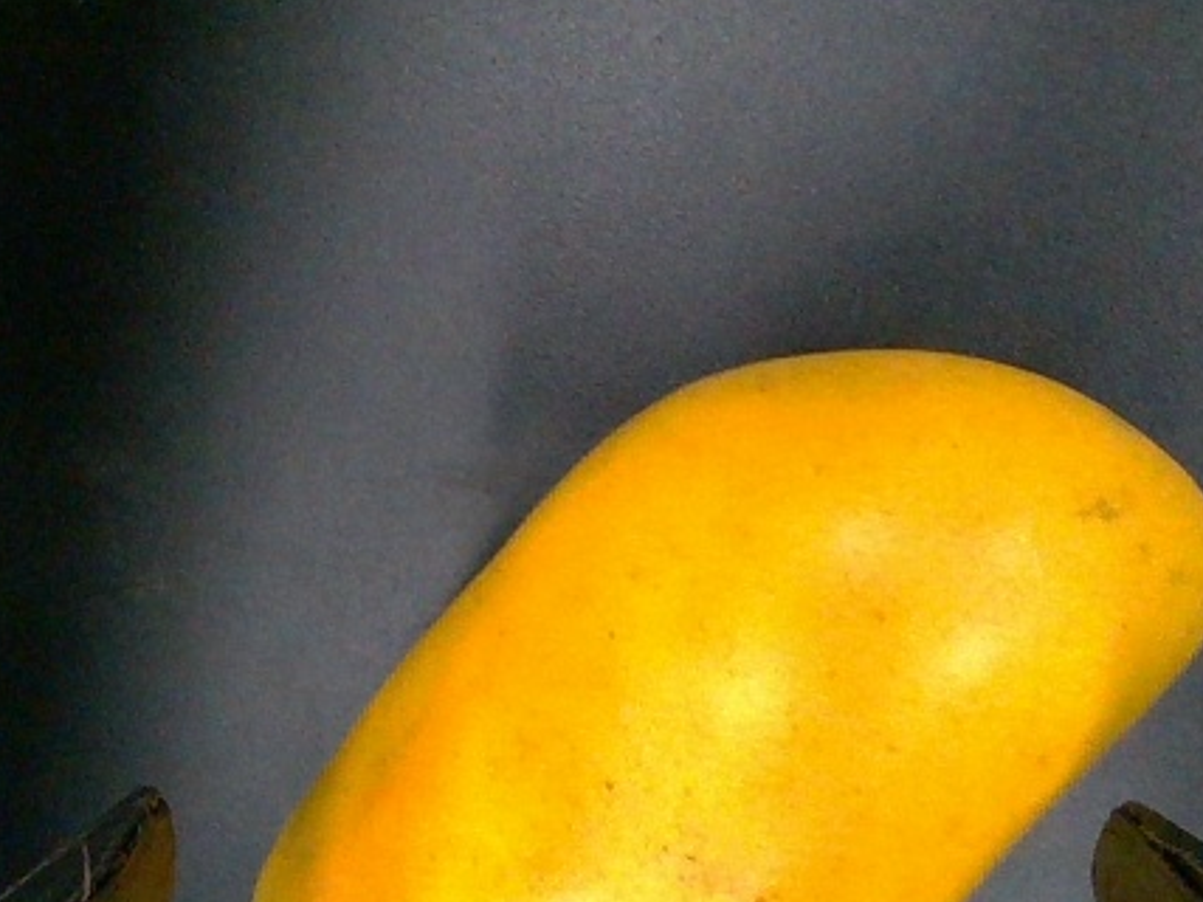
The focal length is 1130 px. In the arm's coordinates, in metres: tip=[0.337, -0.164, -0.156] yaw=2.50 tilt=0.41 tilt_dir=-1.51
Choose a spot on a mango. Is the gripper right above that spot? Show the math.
Mango: pixel (745, 751)
Where the gripper would land: (629, 837)
Gap right in the picture ≈ 0.010 m
Gap up in the picture ≈ 0.009 m
Picture right, in the arm's axes = (cos(yaw), sin(yaw)) = (cos(2.50), sin(2.50)) = (-0.801, 0.598)
Picture up, in the arm's axes = (-sin(yaw), cos(yaw)) = (-0.598, -0.801)
Move = gap right · picture right + gap up · picture up = 0.010 · (-0.801, 0.598) + 0.009 · (-0.598, -0.801) = (-0.013, -0.001) m
Target = tip + move = (0.337, -0.164) + (-0.013, -0.001) = (0.324, -0.165) m
Length of the move = √((-0.013)² + (-0.001)²) = 0.013 m
Lined up (within 0.02 m)? 0.013 < 0.02, so yes
